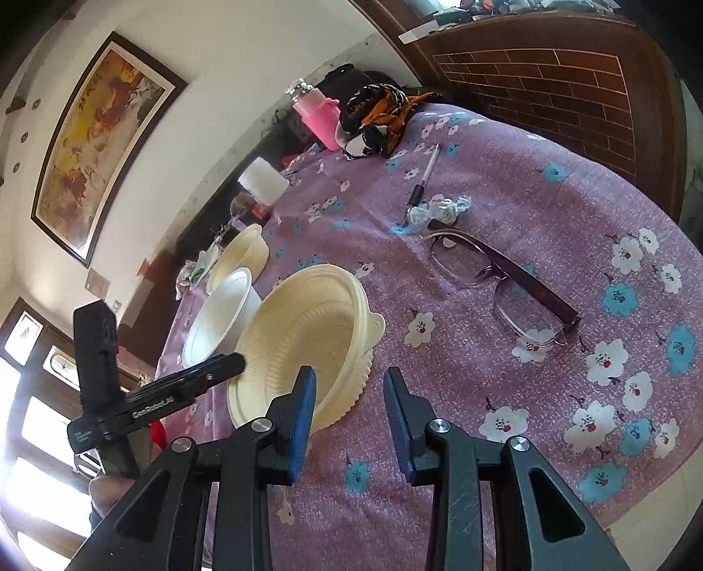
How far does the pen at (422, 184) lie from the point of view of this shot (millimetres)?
Approximately 264 mm.

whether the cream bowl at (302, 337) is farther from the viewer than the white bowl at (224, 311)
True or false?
false

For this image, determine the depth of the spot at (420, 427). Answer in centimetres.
It's roughly 7.6 cm from the lens.

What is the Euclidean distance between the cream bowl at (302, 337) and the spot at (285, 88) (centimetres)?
~183.1 cm

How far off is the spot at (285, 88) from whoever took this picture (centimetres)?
The depth is 131.1 cm.

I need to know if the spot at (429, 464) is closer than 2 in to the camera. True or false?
false

